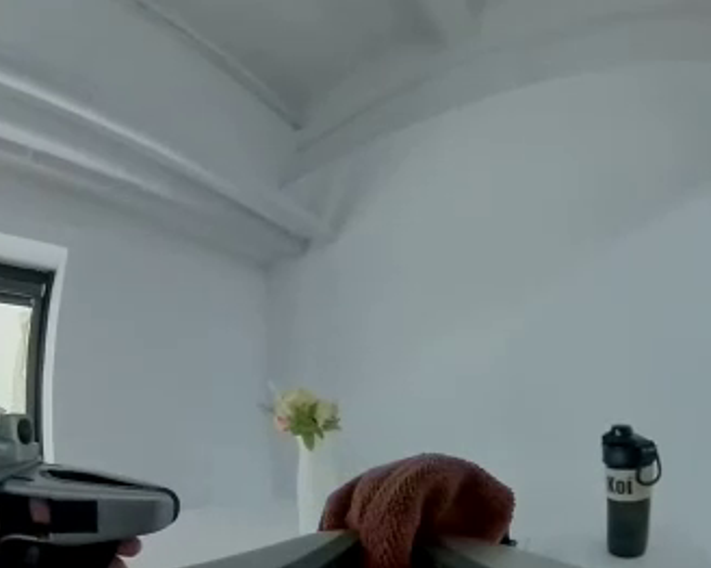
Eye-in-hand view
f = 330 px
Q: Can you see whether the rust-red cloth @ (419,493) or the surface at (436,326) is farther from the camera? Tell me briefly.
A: The surface at (436,326), I'd say.
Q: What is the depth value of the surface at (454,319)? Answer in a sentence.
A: The depth is 4.1 ft.
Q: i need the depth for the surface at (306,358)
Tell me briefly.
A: 5.3 ft, roughly.
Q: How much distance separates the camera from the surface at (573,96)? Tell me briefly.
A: Depth: 4.1 ft.
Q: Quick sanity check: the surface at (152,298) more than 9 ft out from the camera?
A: Nope
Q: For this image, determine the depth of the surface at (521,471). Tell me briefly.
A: Somewhere near 3.0 ft.
